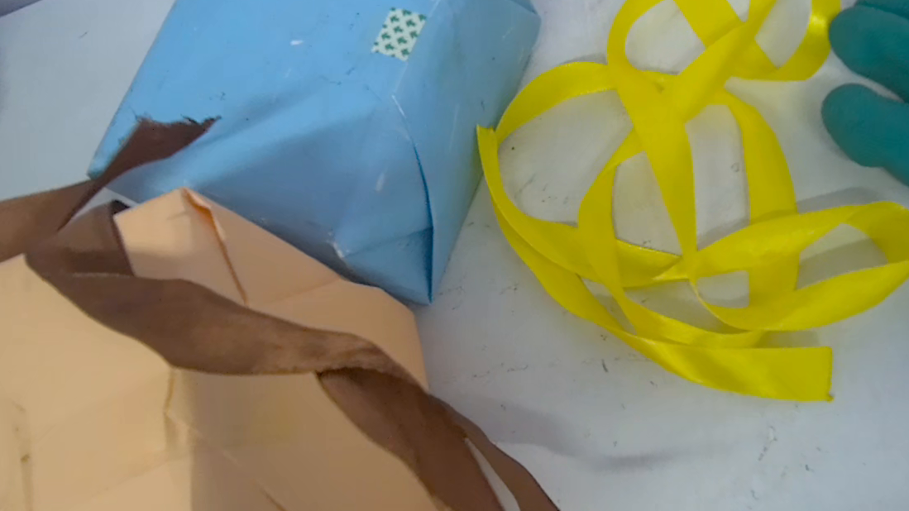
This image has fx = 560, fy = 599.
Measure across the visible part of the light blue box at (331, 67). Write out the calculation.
Actual size: about 14.0 cm
Edge pixels: (173, 7), (483, 125)
Size in the image = sqrt((483 - 173)^2 + (125 - 7)^2) = 332 px
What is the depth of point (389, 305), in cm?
21.9
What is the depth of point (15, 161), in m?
0.36
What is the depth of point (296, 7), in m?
0.22
